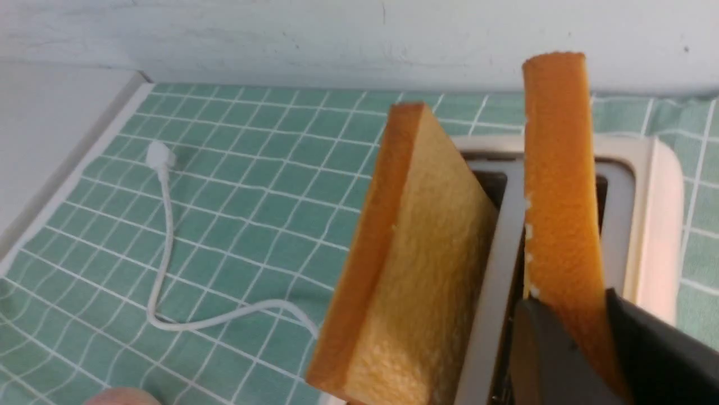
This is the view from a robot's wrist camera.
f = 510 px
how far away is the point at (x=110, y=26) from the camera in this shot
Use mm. 761 mm
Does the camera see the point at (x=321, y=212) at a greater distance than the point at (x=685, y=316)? Yes
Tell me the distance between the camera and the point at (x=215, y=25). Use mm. 633 mm
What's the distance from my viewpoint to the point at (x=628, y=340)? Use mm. 91 mm
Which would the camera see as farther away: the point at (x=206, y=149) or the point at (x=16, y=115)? The point at (x=16, y=115)
